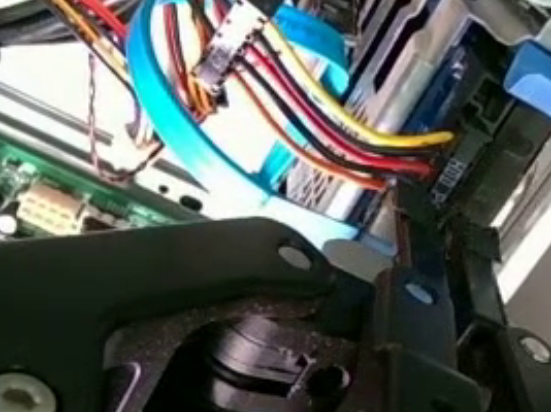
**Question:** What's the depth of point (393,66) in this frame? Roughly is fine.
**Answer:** Roughly 20 centimeters from the viewpoint.

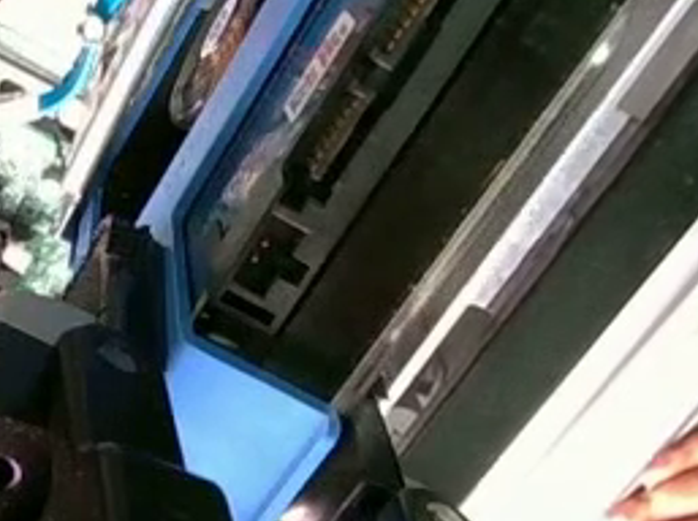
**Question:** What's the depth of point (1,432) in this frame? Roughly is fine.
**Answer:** Roughly 10 centimeters from the viewpoint.

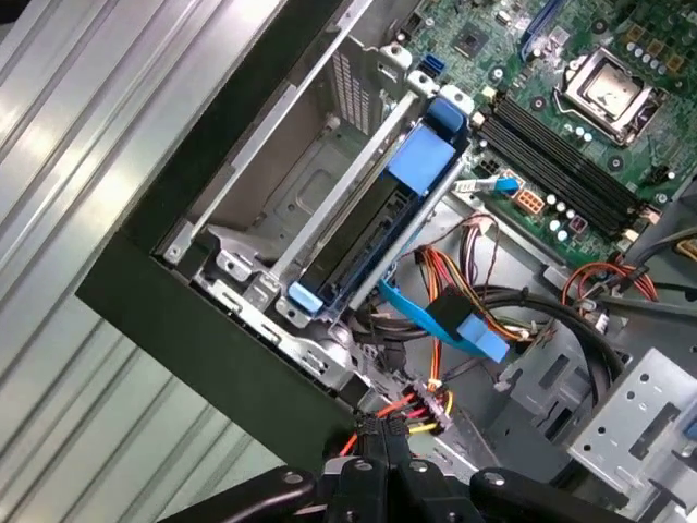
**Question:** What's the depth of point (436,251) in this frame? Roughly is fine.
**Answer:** Roughly 31 centimeters from the viewpoint.

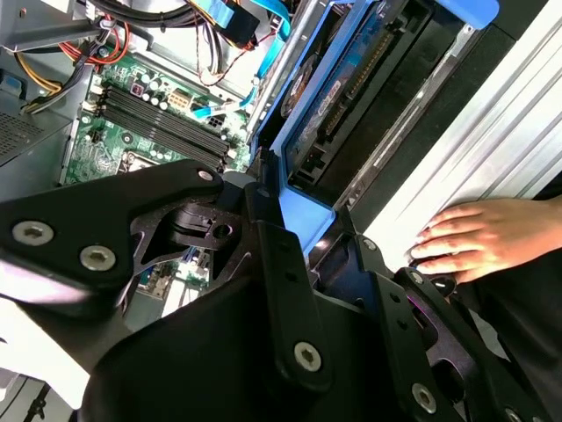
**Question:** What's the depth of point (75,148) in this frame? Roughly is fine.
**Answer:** Roughly 38 centimeters from the viewpoint.

